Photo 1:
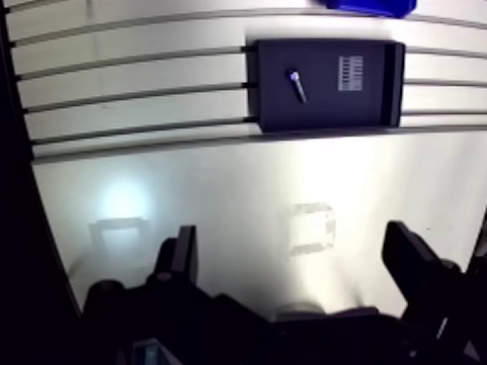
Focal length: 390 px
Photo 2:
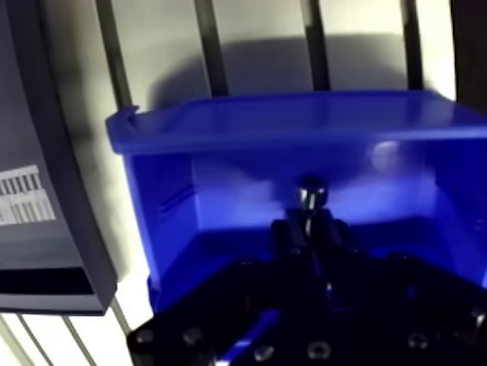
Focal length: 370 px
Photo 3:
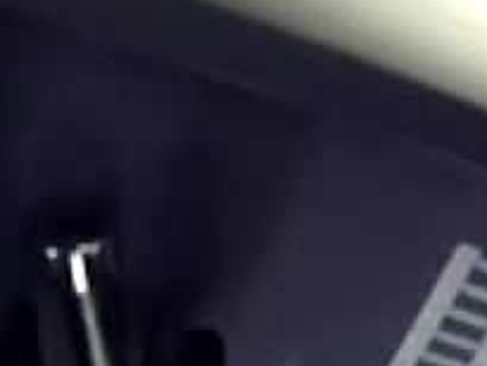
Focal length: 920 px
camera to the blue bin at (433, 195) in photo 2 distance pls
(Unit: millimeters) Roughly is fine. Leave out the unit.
192
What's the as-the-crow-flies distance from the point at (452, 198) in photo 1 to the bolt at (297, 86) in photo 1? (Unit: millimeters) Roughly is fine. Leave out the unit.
367
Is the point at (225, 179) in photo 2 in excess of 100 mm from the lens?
yes
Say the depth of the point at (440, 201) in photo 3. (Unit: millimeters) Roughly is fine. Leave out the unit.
169
